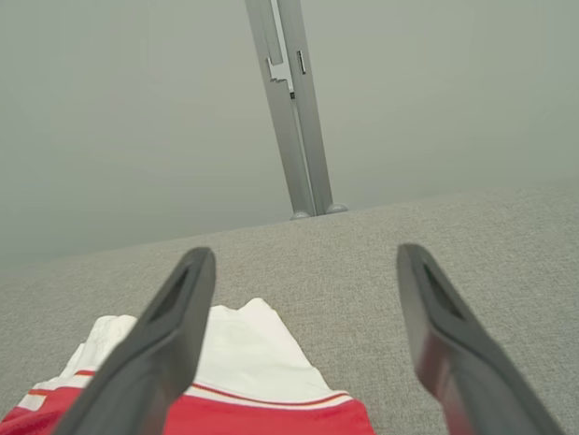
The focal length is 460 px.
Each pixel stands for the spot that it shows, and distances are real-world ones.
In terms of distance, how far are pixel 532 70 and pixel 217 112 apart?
49.6 centimetres

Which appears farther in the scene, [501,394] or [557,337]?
[557,337]

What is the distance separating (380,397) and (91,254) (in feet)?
1.282

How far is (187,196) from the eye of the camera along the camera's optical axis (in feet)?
2.652

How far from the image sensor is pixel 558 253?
34.9 centimetres

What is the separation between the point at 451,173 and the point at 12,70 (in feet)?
2.420

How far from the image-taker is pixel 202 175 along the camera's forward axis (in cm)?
79.0

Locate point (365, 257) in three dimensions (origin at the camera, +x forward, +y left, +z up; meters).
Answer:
(0.391, -0.065, -0.035)

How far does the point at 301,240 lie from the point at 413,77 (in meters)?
0.405

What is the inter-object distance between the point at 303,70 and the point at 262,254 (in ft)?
1.290

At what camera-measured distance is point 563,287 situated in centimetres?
31.2

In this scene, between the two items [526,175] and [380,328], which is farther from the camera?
[526,175]

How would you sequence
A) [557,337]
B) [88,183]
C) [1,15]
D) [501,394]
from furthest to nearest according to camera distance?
[88,183], [1,15], [557,337], [501,394]

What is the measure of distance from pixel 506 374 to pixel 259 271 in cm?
33.1

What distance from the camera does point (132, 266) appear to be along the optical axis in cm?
46.5

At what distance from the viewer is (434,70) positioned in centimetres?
70.9

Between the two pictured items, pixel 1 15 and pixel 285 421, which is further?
pixel 1 15

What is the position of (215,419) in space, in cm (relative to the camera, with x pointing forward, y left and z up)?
(21.8, 3.6, -9.7)

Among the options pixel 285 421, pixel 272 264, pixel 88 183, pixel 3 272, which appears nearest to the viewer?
pixel 285 421

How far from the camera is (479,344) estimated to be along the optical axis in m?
0.080

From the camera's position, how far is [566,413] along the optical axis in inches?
8.98

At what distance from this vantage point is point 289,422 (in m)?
0.219

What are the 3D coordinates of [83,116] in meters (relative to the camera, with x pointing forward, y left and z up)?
(0.754, 0.340, 0.166)
